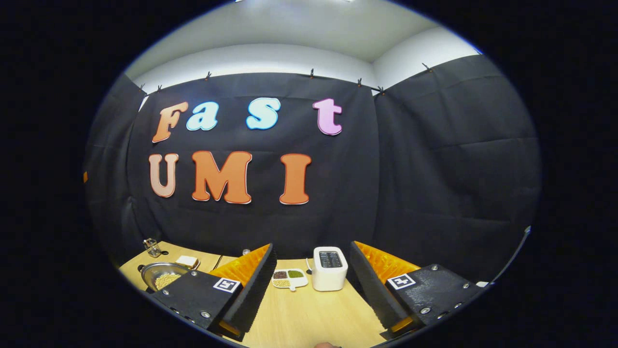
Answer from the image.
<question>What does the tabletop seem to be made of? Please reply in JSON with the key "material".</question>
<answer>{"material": "wood"}</answer>
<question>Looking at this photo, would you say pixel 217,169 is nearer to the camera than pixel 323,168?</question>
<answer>Yes</answer>
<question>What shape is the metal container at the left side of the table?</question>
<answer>Round, like a bowl</answer>
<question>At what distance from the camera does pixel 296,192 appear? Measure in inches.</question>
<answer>In this image, the depth of pixel 296,192 is roughly 32.5 inches.</answer>
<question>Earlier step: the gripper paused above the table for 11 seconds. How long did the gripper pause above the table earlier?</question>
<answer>It paused above the table for 11 seconds.</answer>
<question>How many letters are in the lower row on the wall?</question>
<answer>There are three letters in the lower row.</answer>
